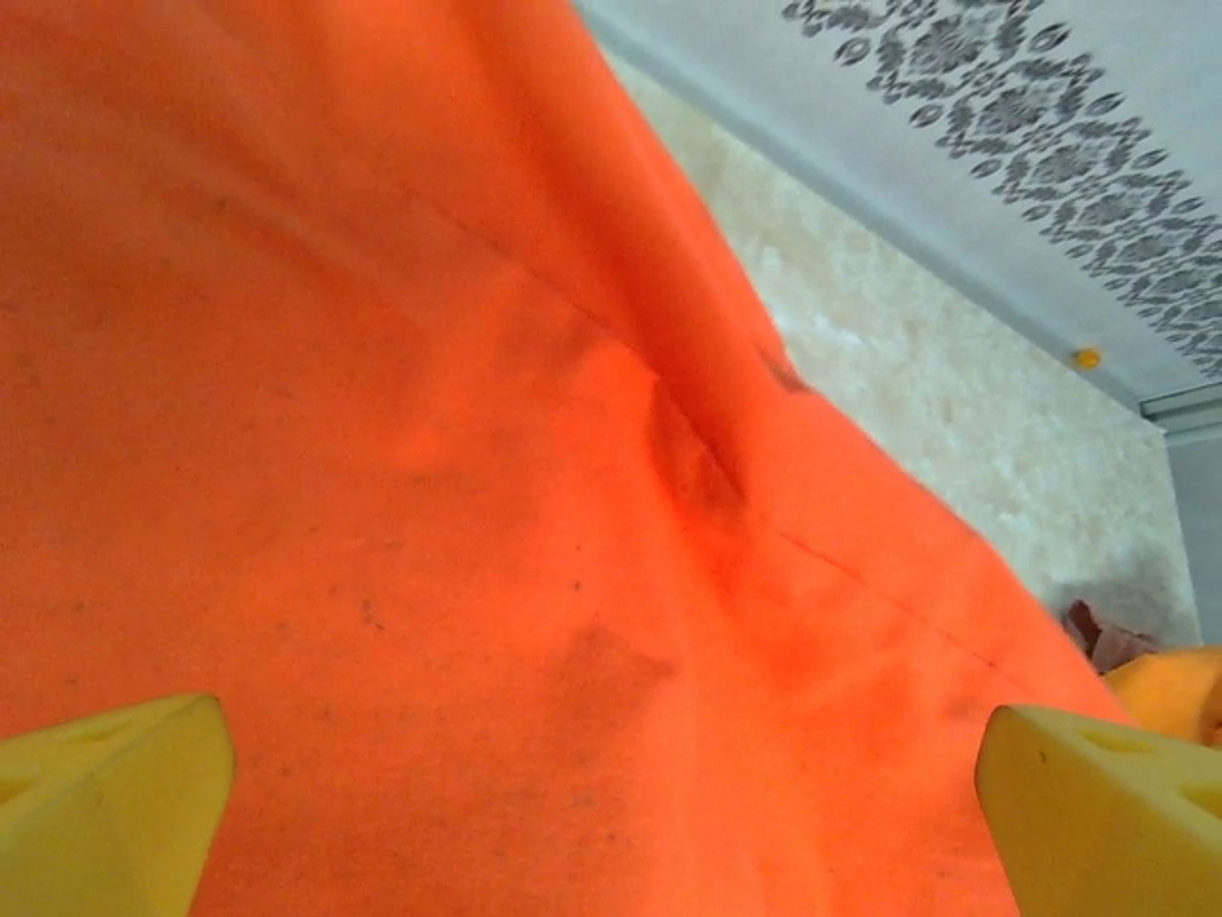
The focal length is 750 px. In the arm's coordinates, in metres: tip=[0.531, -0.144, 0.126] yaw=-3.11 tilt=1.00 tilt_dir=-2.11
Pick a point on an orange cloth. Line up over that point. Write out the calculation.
Orange cloth: pixel (417, 444)
Going straight down, the gripper lands at: (309, 727)
Offset right in the picture ≈ 0.018 m
Offset up in the picture ≈ 0.071 m
Picture right, in the arm's axes = (cos(yaw), sin(yaw)) = (cos(-3.11), sin(-3.11)) = (-1.000, -0.032)
Picture up, in the arm's axes = (-sin(yaw), cos(yaw)) = (0.032, -1.000)
Move = offset right × picture right + offset up × picture up = 0.018 × (-1.000, -0.032) + 0.071 × (0.032, -1.000) = (-0.016, -0.072) m
New position = tip + move = (0.531, -0.144) + (-0.016, -0.072) = (0.515, -0.216) m
Distance to move = √((-0.016)² + (-0.072)²) = 0.074 m
Lined up to begin with (within 0.02 m)? 0.074 ≥ 0.02, so no
